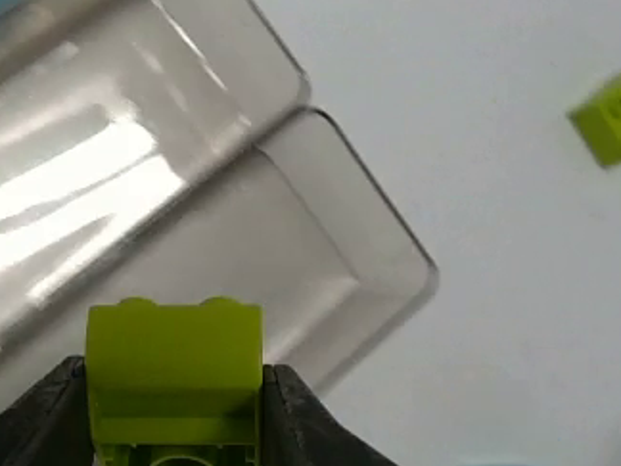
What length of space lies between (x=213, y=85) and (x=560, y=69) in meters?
0.17

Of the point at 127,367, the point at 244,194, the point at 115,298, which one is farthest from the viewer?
the point at 244,194

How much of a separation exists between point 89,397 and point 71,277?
0.16 metres

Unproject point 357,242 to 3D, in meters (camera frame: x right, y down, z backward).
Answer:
(0.019, 0.004, -0.326)

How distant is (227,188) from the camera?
0.31 m

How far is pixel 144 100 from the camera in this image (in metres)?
0.30

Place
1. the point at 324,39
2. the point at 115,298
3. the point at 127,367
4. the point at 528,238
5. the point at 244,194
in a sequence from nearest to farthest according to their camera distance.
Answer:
the point at 127,367 → the point at 115,298 → the point at 244,194 → the point at 324,39 → the point at 528,238

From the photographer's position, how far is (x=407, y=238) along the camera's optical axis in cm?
33.6

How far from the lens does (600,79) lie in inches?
15.03

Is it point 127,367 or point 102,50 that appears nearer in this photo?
point 127,367

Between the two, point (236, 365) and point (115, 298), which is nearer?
point (236, 365)

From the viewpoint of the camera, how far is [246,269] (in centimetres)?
30.6

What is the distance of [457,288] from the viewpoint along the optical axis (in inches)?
13.48

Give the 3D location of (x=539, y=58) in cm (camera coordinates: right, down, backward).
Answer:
(10.4, -7.9, -37.0)

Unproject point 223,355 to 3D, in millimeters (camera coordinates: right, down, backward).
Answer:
(-16, 22, -132)

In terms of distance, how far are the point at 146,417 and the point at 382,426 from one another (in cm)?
20.3

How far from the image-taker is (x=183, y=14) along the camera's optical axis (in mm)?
307

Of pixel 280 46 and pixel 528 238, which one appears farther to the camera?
pixel 528 238

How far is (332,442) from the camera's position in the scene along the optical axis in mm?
99

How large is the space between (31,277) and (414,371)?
166 mm

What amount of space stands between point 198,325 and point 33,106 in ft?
0.59

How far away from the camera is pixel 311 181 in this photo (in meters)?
0.32

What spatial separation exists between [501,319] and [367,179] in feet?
0.29
